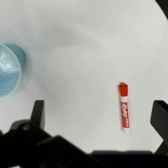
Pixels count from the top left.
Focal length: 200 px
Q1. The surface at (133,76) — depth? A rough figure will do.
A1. ~450 millimeters

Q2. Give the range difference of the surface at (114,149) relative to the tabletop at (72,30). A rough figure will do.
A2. ~108 millimeters

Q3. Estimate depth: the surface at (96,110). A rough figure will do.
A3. ~469 millimeters

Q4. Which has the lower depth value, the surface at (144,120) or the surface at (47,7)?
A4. the surface at (47,7)

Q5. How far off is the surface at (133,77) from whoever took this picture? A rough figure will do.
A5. ~452 millimeters

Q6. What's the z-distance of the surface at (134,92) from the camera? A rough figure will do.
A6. ~464 millimeters

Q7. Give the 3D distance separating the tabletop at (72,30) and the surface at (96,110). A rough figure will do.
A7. ~190 millimeters

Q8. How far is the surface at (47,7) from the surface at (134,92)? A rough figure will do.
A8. ~263 millimeters

